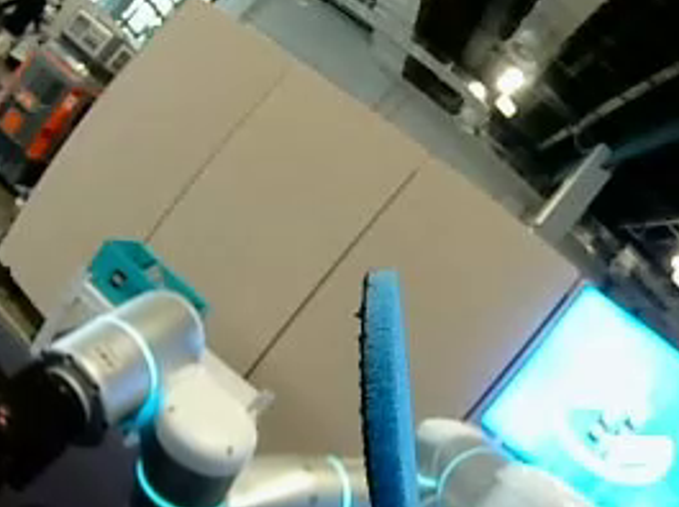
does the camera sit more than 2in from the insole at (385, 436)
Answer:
yes
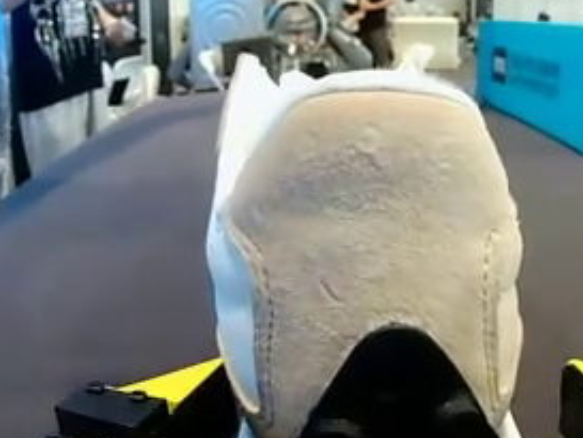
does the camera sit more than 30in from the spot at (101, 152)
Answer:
no
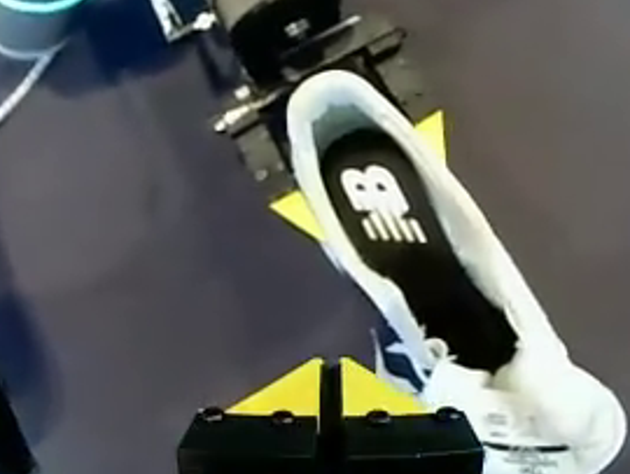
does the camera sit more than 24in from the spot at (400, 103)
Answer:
no
